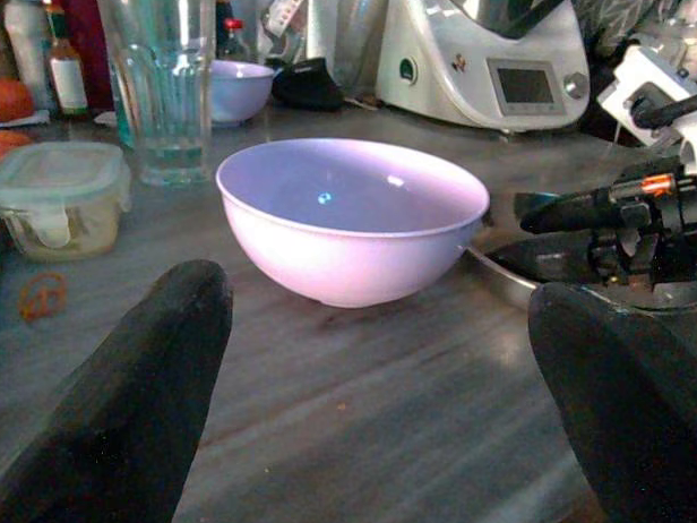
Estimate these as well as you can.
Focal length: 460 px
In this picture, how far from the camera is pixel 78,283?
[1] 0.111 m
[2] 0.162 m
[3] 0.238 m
3
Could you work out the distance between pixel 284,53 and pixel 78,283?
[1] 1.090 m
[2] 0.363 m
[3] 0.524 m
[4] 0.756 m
3
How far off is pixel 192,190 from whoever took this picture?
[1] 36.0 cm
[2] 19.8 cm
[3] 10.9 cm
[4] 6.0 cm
1
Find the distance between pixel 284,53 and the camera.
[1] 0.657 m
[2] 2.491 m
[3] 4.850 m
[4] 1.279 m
1
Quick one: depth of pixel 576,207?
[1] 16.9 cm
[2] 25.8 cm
2
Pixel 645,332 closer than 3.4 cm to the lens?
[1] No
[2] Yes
1
